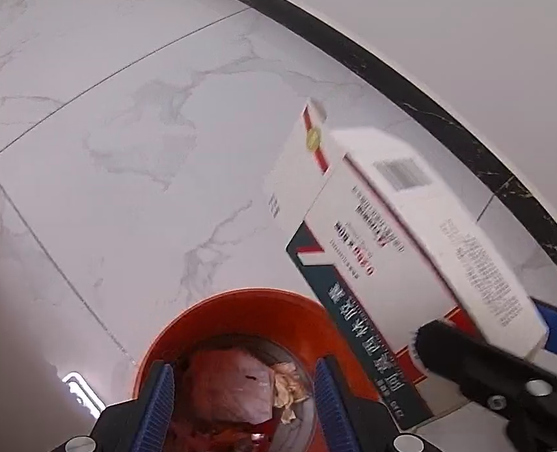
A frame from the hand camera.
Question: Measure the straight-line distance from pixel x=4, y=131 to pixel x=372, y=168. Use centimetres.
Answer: 85.2 cm

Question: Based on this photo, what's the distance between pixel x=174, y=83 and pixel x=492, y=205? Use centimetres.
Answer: 75.7 cm

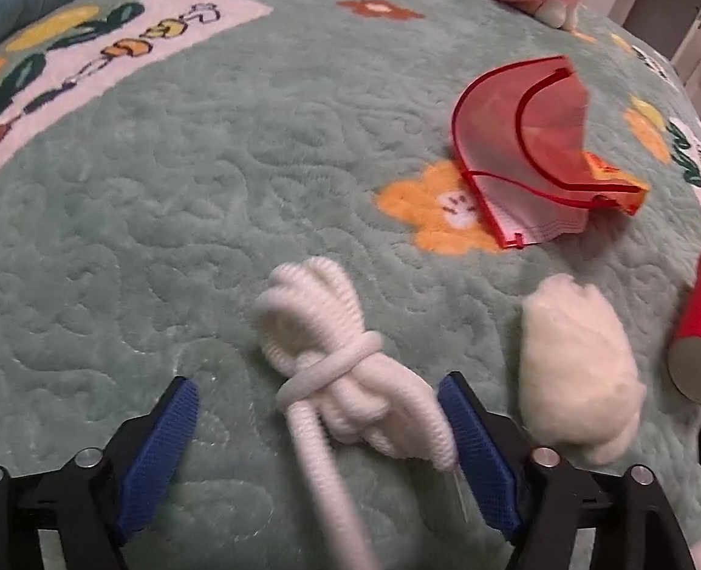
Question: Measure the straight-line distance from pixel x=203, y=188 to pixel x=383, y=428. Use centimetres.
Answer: 12.4 cm

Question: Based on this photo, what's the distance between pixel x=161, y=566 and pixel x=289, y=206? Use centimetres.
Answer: 14.8 cm

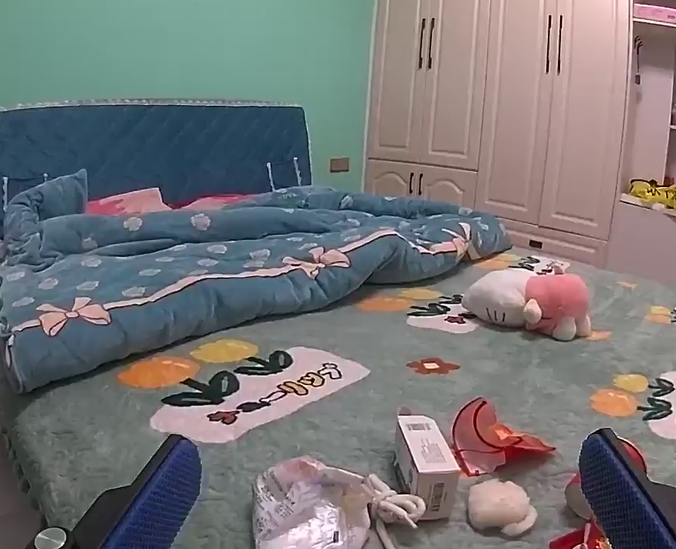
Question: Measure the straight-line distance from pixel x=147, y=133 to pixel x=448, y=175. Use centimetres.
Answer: 170.6 cm

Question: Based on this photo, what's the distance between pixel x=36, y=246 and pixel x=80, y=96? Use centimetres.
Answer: 101.3 cm

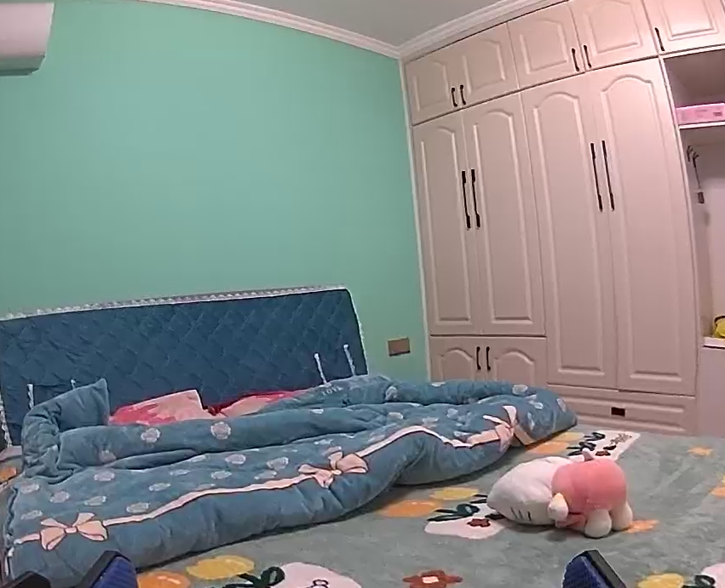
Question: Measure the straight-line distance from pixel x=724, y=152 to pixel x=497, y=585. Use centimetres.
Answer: 238.7 cm

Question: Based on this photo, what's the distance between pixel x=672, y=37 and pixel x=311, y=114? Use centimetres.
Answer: 191.6 cm

